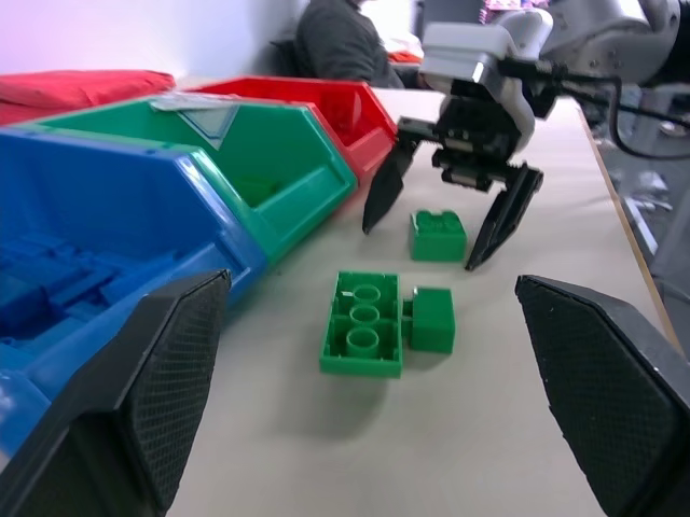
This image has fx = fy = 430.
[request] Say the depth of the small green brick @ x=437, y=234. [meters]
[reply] about 0.257 m
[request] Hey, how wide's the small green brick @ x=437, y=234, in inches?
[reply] about 1.3 in
